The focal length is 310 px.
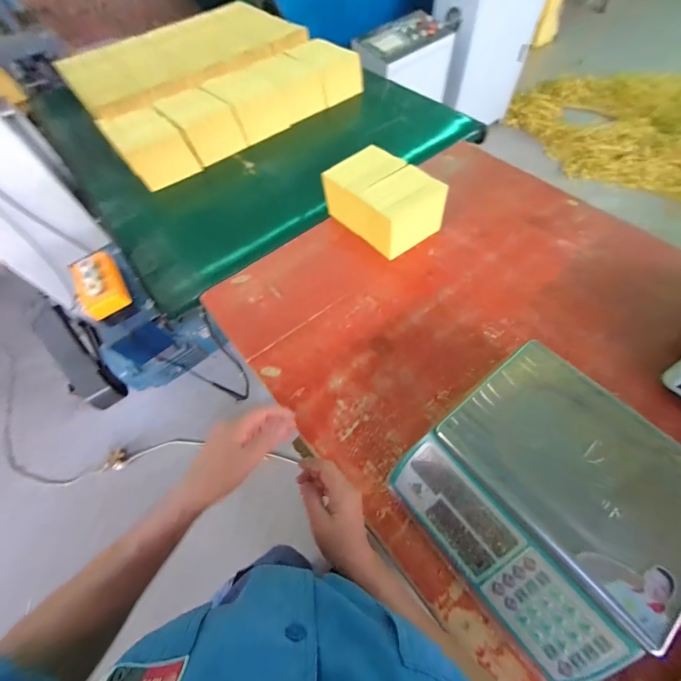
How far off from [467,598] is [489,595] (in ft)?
0.119

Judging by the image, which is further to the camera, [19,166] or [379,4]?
[379,4]

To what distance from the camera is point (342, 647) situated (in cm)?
23.4

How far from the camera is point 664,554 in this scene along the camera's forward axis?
347mm

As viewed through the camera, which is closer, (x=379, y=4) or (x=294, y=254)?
(x=294, y=254)

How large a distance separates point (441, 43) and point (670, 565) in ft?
7.648

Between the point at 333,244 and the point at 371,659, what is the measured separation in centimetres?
69.1

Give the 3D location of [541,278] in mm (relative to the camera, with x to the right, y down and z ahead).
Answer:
(435, -135, 676)

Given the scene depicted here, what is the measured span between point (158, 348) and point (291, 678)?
0.702 metres

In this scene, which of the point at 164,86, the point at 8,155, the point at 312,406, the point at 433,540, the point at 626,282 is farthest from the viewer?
the point at 164,86

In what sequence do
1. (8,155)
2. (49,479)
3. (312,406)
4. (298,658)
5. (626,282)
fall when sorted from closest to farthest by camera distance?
(298,658), (312,406), (626,282), (8,155), (49,479)

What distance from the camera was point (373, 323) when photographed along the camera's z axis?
64.5 cm

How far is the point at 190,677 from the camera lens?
20.0 cm

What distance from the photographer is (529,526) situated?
0.385 meters

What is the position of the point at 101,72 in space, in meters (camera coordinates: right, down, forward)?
(-0.791, -0.888, 1.033)

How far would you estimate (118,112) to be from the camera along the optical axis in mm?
873

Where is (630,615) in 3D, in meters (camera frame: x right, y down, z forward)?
(0.303, 0.287, 0.326)

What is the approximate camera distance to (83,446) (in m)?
1.465

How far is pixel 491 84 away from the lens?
2170 millimetres

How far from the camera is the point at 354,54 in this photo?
3.394ft

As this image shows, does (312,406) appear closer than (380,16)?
Yes

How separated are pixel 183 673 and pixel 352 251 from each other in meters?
0.687

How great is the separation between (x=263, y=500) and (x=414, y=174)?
1247 millimetres
